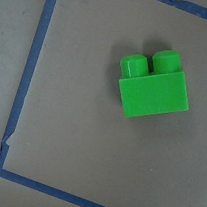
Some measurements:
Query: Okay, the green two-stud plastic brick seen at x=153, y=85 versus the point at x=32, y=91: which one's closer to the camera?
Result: the green two-stud plastic brick seen at x=153, y=85
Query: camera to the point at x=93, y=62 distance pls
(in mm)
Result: 356 millimeters
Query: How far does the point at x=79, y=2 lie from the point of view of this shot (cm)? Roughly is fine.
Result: 35 centimeters
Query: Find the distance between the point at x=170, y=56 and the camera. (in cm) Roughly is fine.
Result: 32 centimeters
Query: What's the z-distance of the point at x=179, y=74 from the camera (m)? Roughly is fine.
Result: 0.31 meters
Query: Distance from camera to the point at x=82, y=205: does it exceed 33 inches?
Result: no
